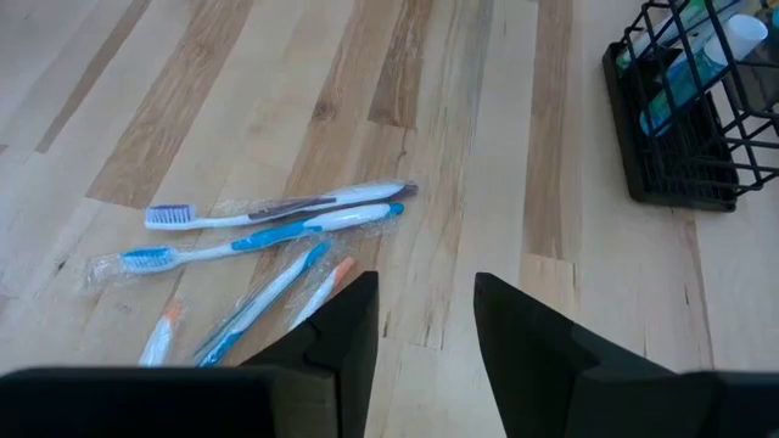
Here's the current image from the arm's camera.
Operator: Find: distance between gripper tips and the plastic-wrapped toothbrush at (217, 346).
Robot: 17.8 cm
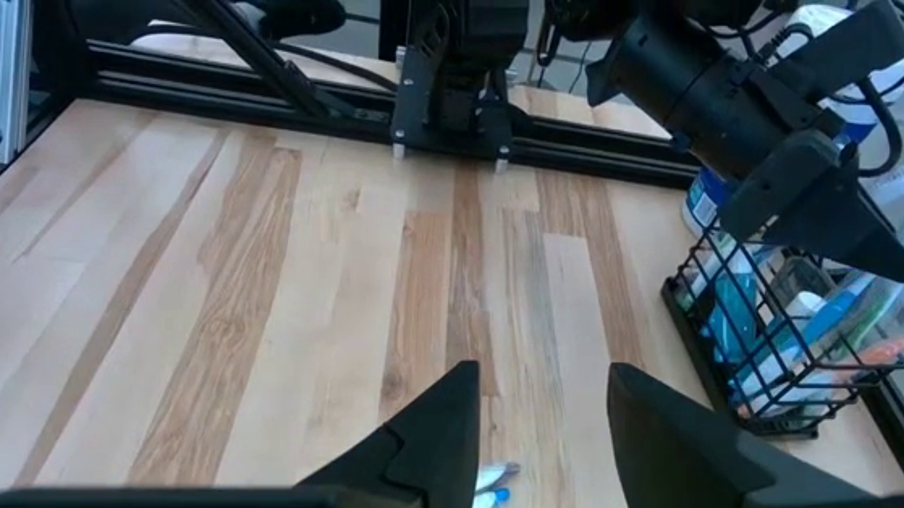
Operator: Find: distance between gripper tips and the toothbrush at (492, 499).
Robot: 24.0 cm
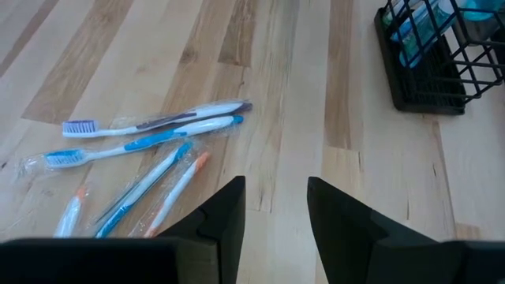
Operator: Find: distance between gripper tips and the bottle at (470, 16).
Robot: 26.7 cm
